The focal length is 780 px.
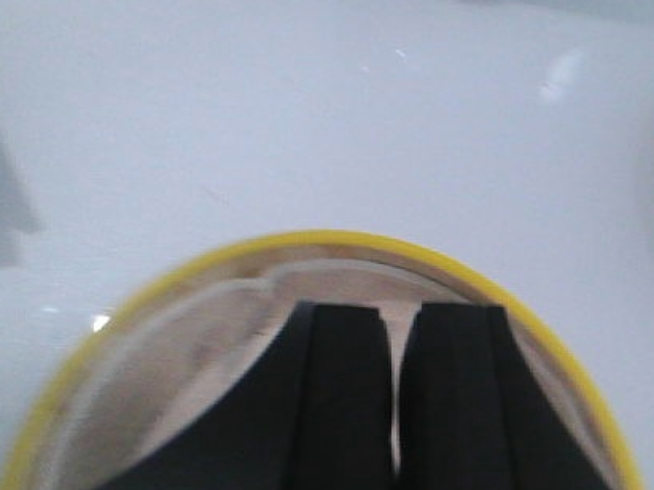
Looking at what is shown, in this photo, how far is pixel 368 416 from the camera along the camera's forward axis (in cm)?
9.0

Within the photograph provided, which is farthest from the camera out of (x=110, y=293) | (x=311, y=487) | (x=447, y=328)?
(x=110, y=293)

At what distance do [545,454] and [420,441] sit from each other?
0.013 metres

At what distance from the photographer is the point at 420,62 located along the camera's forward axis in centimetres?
47.8

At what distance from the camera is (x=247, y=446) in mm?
81

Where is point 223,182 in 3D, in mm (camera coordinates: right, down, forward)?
(-60, -37, 458)

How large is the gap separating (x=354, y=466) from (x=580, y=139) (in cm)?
40.1

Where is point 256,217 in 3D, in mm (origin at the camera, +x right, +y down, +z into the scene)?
(-39, -16, 447)

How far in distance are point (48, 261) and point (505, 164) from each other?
0.260 meters

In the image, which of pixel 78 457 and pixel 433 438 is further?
pixel 78 457

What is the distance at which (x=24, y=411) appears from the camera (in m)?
0.416

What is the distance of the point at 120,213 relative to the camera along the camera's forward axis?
454 millimetres

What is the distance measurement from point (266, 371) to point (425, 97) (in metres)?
0.393

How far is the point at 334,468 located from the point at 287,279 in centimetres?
22.6

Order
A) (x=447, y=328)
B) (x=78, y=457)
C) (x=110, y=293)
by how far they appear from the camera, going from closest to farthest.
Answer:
(x=447, y=328) < (x=78, y=457) < (x=110, y=293)

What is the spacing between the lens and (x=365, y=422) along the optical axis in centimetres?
8.9

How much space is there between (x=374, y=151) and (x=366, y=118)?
24 millimetres

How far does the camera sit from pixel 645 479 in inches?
14.64

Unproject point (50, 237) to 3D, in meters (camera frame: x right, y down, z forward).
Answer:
(-0.153, -0.005, 0.452)

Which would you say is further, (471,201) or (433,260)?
(471,201)

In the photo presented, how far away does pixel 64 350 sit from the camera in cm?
42.5

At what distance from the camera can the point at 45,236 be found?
45.3 centimetres

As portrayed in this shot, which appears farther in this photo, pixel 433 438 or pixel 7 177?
pixel 7 177
